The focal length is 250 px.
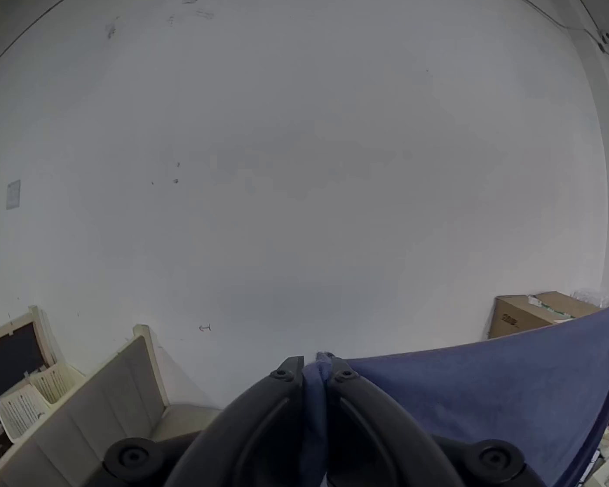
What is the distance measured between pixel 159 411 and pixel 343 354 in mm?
817

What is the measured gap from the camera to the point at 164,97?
75.7 cm

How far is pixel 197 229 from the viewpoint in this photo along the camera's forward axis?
0.813 metres

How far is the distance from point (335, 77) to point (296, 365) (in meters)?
0.947

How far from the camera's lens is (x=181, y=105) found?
764 millimetres

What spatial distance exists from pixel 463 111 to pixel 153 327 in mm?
1543

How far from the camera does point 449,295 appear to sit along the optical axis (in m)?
0.863

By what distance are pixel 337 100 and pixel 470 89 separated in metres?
0.615

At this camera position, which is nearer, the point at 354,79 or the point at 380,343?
the point at 354,79

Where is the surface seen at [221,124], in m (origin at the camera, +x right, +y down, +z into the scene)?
(-0.291, -0.419, 0.778)

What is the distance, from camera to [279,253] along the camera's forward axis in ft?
2.715

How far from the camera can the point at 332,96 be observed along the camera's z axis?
2.548ft

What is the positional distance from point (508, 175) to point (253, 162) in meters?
1.058

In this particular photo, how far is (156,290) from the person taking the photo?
831 millimetres

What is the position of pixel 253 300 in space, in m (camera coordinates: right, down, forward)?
(-0.181, 0.201, 0.842)

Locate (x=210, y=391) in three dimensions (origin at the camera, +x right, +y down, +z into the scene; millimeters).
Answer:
(-405, 618, 877)

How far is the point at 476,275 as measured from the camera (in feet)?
2.814

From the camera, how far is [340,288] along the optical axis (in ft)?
2.773

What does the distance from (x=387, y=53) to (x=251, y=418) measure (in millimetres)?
1122
